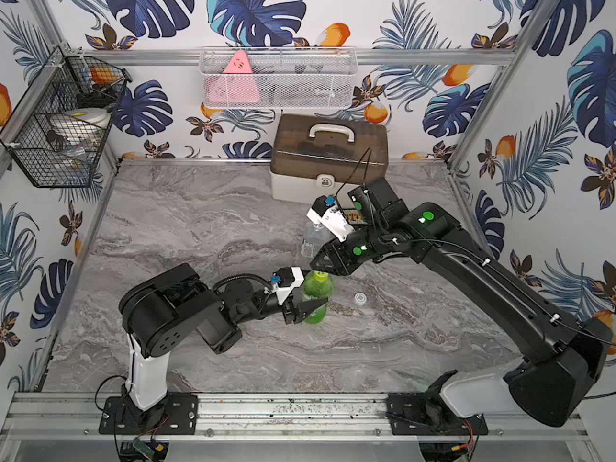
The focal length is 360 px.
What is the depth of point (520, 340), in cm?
49.4
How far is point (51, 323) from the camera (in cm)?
92.7
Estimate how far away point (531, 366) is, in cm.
44.4
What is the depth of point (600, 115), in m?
0.717
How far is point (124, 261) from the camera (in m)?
1.002
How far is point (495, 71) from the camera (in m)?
1.006
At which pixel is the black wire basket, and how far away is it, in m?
(57, 135), 0.841 m
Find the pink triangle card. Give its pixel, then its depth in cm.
(236, 84), 91.4 cm
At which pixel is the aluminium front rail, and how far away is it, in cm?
(294, 415), 77.2 cm
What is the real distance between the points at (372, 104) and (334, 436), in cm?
88.6
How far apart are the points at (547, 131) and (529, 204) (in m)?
0.184
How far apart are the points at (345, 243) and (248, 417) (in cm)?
44.8
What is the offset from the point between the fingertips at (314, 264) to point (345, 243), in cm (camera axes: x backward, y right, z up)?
8.6, 4.5, 5.3
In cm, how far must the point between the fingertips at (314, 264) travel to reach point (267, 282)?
11.1
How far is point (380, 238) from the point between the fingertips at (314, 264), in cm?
20.8
